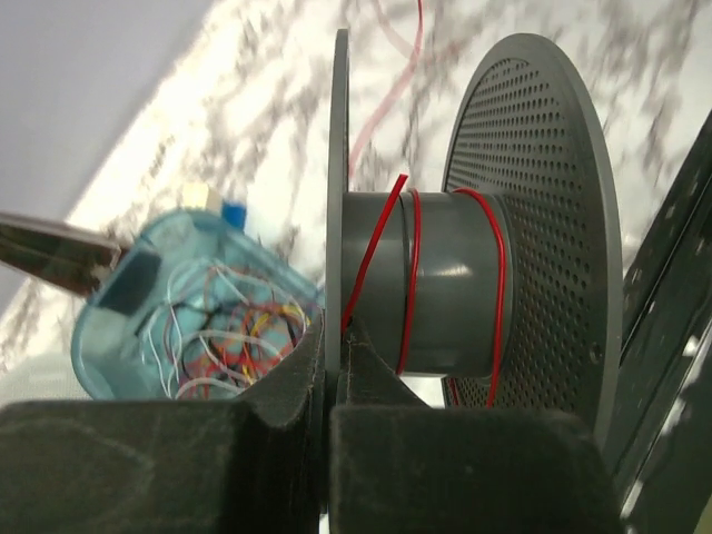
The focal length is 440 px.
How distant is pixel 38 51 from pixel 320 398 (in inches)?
25.67

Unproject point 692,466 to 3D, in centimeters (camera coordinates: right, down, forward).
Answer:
(34.2, 20.0, 44.3)

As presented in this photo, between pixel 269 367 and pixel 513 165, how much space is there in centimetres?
42.8

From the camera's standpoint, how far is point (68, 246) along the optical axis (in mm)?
493

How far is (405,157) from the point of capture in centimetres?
57.5

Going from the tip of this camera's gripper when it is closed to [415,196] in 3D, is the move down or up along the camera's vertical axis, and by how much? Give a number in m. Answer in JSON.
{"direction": "up", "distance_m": 0.048}

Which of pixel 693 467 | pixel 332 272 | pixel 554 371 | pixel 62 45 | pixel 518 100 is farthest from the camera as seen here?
pixel 62 45

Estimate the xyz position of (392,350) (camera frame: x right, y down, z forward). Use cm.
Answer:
(1.2, 2.9, 16.1)

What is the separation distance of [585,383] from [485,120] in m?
0.12

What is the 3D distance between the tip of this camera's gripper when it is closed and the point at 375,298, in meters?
0.02

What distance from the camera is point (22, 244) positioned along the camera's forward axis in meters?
0.45

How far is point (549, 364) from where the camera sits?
131 mm

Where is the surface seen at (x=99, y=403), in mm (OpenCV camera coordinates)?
(-21, 10, 35)

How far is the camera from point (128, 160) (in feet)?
2.15

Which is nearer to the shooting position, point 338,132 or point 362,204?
point 338,132

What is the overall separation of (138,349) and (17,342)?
0.20 meters

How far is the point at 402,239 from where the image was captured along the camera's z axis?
16.0 cm

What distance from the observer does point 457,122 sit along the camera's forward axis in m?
0.23

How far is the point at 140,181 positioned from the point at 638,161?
0.67 meters

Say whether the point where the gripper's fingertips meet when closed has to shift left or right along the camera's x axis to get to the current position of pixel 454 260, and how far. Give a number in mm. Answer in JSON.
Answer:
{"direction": "right", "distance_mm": 41}

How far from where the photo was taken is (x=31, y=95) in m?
0.54

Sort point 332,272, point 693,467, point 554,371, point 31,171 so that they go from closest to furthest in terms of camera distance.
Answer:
point 332,272 → point 554,371 → point 693,467 → point 31,171

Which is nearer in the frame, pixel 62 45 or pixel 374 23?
pixel 62 45

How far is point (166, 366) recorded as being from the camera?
0.56 meters

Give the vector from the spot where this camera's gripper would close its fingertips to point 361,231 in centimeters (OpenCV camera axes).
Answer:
(0.7, -3.3, 1.1)

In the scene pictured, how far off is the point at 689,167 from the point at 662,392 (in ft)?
0.87

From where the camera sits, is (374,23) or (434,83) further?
(374,23)
